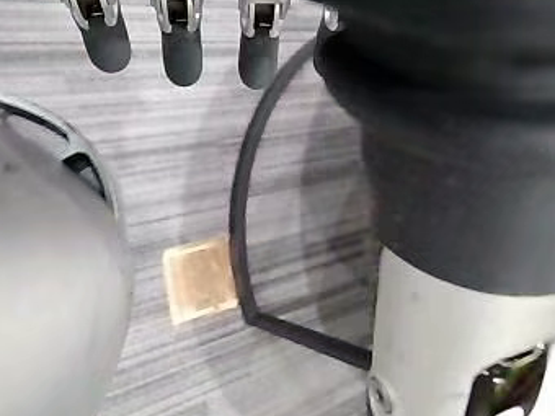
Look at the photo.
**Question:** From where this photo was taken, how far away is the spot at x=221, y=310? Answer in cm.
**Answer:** 70 cm

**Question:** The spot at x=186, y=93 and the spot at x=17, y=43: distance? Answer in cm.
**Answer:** 21 cm

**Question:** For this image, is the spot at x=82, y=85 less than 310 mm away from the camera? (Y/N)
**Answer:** N

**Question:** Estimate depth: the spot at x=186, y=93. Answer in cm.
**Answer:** 64 cm

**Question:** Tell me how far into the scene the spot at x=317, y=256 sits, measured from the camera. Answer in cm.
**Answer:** 80 cm

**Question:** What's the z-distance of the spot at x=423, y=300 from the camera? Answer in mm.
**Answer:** 93 mm

